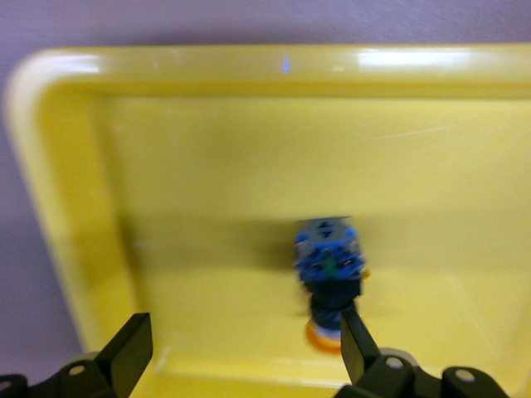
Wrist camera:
fingertip centering move for the yellow tray at column 249, row 109 (centimetres): 0 to the right; 11 up
range to the yellow tray at column 249, row 109 (centimetres): 17
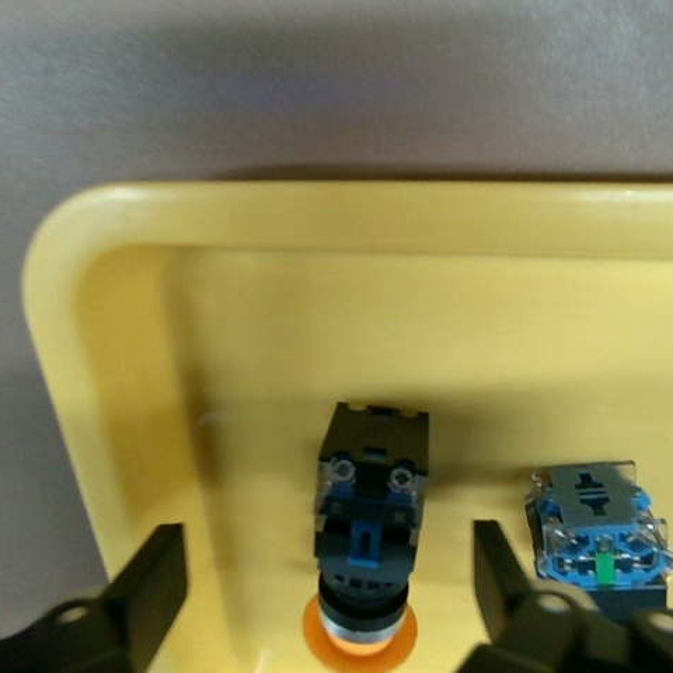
fingertip centering move for the shallow yellow plastic tray at column 125, row 365 (centimetres): 6 to the left; 5 up
range to the shallow yellow plastic tray at column 125, row 365 (centimetres): 16
